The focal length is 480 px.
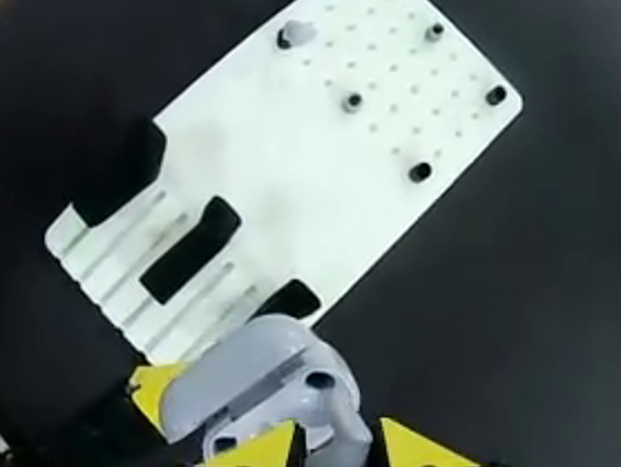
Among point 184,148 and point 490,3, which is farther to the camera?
point 490,3

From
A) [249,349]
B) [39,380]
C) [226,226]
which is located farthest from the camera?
[39,380]

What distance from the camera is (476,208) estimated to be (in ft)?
0.979

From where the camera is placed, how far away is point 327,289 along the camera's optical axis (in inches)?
11.07

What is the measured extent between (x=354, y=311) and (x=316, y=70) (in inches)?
6.03

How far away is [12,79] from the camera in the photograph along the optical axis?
10.93 inches

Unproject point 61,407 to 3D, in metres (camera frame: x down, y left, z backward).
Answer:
(0.112, 0.168, -0.268)

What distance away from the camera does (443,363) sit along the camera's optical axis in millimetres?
291

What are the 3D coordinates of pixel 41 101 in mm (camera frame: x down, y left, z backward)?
(-91, 186, -279)

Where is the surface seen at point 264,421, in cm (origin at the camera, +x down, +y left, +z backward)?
(5.1, 1.3, -12.1)

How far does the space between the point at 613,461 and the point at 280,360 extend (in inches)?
14.04

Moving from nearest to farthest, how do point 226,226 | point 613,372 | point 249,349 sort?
point 249,349
point 226,226
point 613,372

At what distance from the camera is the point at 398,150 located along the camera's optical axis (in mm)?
290

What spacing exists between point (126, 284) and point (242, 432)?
0.176 m

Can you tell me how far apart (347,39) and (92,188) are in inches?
7.20

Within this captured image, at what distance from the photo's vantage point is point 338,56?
0.290m

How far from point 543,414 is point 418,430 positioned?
3.91 inches

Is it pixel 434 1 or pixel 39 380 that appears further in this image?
pixel 434 1

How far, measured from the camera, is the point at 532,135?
30.6 cm

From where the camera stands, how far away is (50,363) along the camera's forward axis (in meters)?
0.270

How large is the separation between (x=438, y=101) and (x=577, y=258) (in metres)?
0.152

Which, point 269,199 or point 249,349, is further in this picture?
point 269,199

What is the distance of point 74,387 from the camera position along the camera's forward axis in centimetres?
27.0
